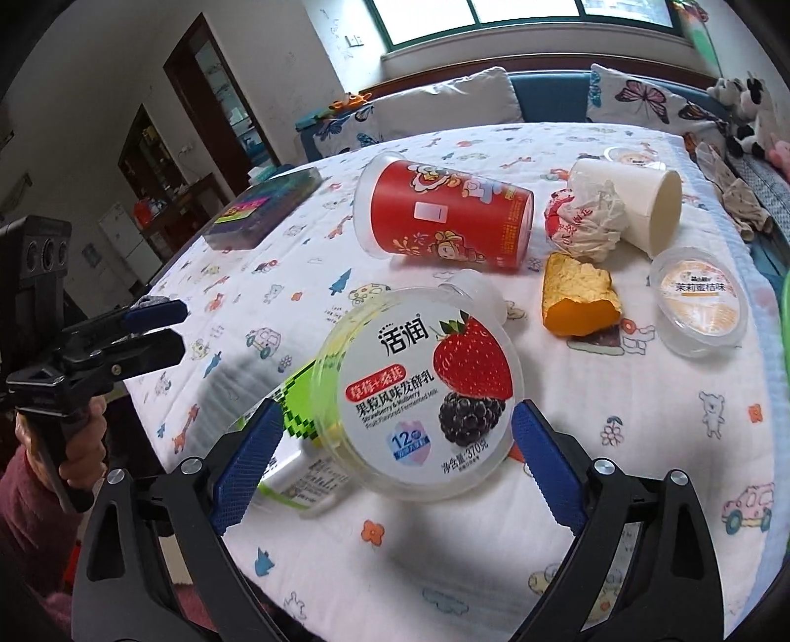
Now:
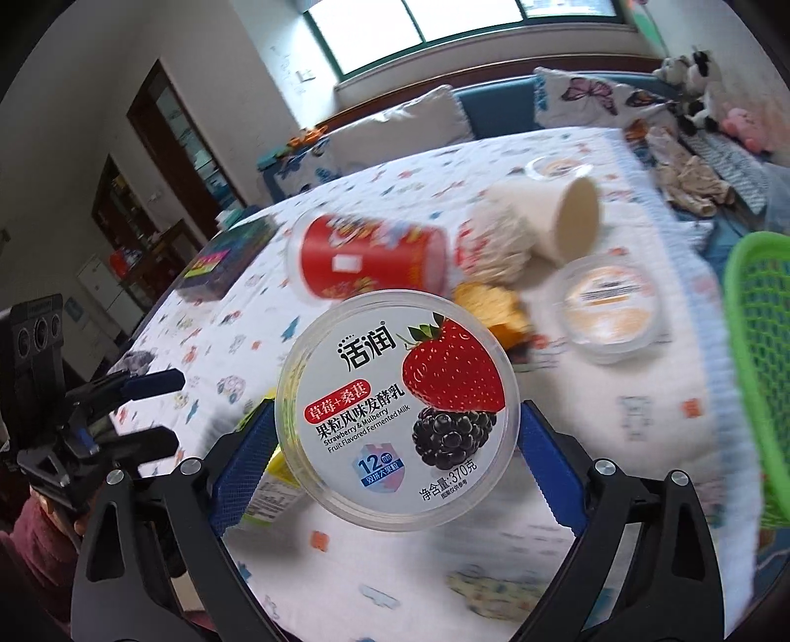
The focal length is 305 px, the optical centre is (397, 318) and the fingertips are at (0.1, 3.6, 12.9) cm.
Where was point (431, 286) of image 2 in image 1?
[519, 252]
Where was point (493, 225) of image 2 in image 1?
[596, 198]
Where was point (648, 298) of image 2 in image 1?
[733, 298]
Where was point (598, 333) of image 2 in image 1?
[694, 323]
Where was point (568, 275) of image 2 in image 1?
[666, 261]
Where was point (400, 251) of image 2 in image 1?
[494, 206]
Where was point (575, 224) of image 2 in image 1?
[663, 215]
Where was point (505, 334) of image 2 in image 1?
[608, 311]
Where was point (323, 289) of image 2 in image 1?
[392, 239]
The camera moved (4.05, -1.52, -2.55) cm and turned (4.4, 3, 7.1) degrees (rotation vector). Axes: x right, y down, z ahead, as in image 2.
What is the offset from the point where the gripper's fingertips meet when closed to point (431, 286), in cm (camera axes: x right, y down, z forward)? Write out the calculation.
Match in image 1: (519, 252)
Lens distortion: too large to triangulate
Depth by eye: about 21.1 cm
Right of the camera = (x - centre x) * depth / focal length = (431 - 397) * 21.1 / 305 = 2.4 cm
Down from the camera = (y - centre y) * depth / focal length = (286 - 318) * 21.1 / 305 = -2.2 cm
Offset = (right, down, depth) - fingertips = (2.4, -2.2, 21.1) - (0.1, 3.6, 12.9) = (2.3, -5.8, 8.2) cm
Would closing now pinch that exact spot? no
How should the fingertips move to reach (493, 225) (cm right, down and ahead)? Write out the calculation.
Match in image 1: (596, 198)
Lens distortion: too large to triangulate
Depth by eye: about 17.9 cm
Right of the camera: about 6.1 cm
Down from the camera: about -5.8 cm
Offset = (right, down, depth) - fingertips = (6.1, -5.8, 17.9) - (0.1, 3.6, 12.9) = (6.0, -9.4, 5.0) cm
Would closing now pinch that exact spot? no
